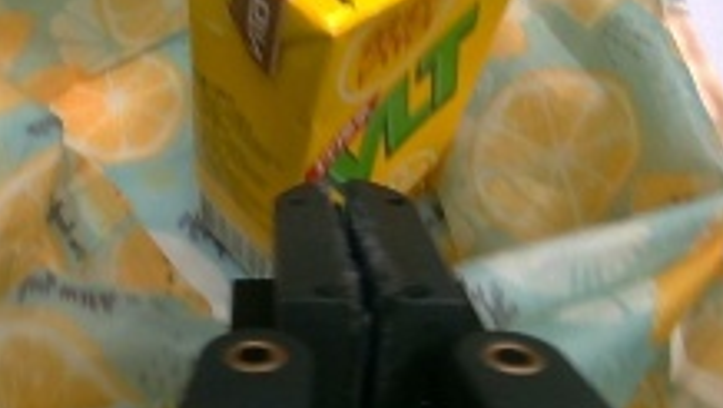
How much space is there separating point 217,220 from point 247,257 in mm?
14

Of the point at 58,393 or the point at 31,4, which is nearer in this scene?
the point at 58,393

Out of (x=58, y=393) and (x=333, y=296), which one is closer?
(x=333, y=296)

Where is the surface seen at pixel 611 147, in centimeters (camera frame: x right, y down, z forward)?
(6.1, -1.4, 18.6)

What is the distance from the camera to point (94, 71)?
0.779 ft

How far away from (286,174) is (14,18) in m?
0.12

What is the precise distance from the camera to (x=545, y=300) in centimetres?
14.1

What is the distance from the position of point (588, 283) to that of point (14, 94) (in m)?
0.14

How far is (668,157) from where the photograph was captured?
0.17 meters

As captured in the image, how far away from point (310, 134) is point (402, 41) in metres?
0.03

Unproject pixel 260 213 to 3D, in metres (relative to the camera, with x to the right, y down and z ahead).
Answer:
(-0.025, 0.002, 0.175)

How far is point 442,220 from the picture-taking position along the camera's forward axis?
217 mm

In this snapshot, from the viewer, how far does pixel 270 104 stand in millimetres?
143

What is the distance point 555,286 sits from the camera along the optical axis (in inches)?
5.64

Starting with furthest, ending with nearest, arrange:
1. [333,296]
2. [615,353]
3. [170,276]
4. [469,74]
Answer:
[170,276]
[469,74]
[615,353]
[333,296]

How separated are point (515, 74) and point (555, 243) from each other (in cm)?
7.1

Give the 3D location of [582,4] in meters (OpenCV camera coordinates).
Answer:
(0.059, -0.054, 0.204)

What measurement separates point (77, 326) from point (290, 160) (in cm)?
5.4

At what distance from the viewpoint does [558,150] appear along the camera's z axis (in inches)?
7.68

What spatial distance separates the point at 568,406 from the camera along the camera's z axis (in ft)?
0.22

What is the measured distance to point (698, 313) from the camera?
196 mm

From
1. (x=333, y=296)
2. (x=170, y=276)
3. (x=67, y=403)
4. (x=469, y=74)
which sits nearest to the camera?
(x=333, y=296)

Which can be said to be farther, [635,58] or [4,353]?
[635,58]
